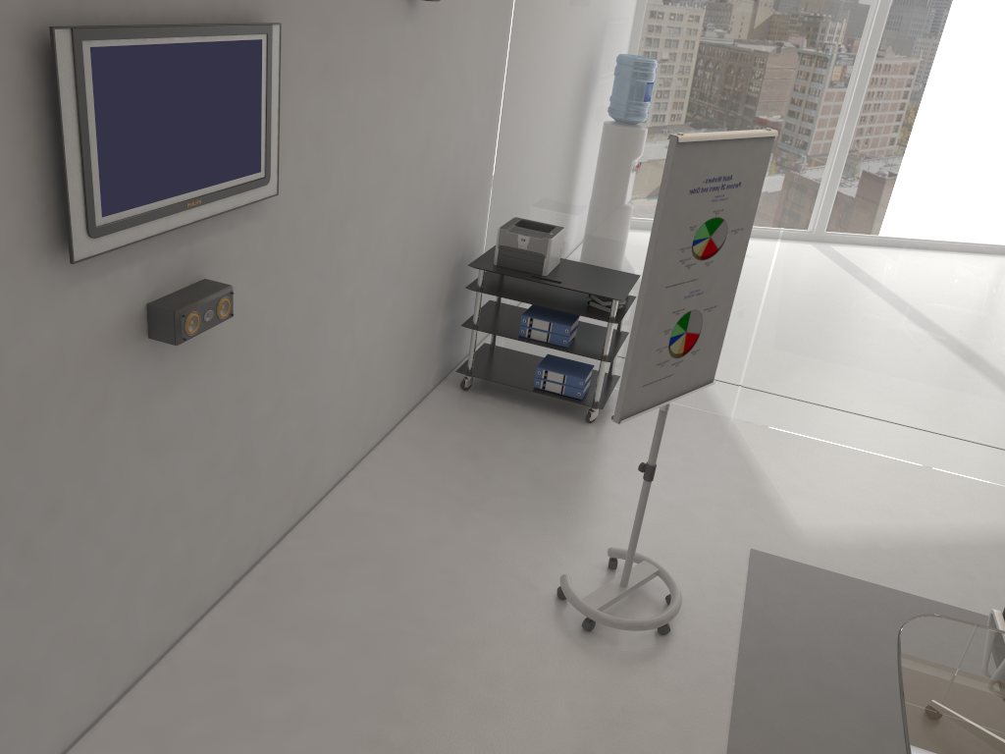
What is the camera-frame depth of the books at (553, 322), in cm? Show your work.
Edges: (522, 314), (577, 326)
Real span parallel to the image plane ≈ 35.4 cm
Span in pixels = sqrt((577 - 522)^2 + (326 - 314)^2) = 56 px
Focal length ≈ 870 px
Distance = focal length * real span / span in pixels = 870 * 35.4 / 56 = 550.0 cm
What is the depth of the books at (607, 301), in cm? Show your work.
Edges: (587, 301), (625, 304)
Real span parallel to the image plane ≈ 23.9 cm
Span in pixels = sqrt((625 - 587)^2 + (304 - 301)^2) = 38 px
Distance = focal length * real span / span in pixels = 870 * 23.9 / 38 = 547.2 cm
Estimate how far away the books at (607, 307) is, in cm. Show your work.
Edges: (589, 305), (623, 304)
Real span parallel to the image plane ≈ 20.7 cm
Span in pixels = sqrt((623 - 589)^2 + (305 - 304)^2) = 34 px
Distance = focal length * real span / span in pixels = 870 * 20.7 / 34 = 529.7 cm
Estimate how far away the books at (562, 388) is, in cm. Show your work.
Edges: (535, 377), (587, 391)
Real span parallel to the image plane ≈ 34.9 cm
Span in pixels = sqrt((587 - 535)^2 + (391 - 377)^2) = 54 px
Distance = focal length * real span / span in pixels = 870 * 34.9 / 54 = 562.3 cm
